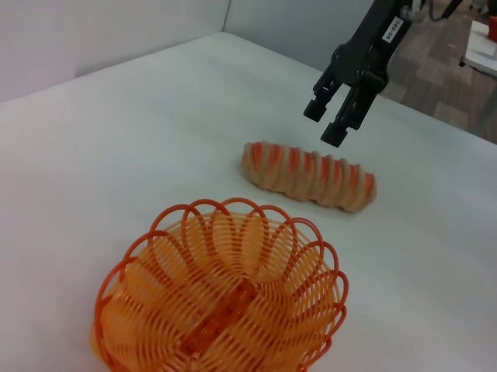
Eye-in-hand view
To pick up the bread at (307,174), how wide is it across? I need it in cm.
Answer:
About 5.2 centimeters.
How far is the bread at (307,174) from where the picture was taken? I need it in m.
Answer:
About 0.448 meters.
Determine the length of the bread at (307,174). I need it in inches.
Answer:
About 5.4 inches.
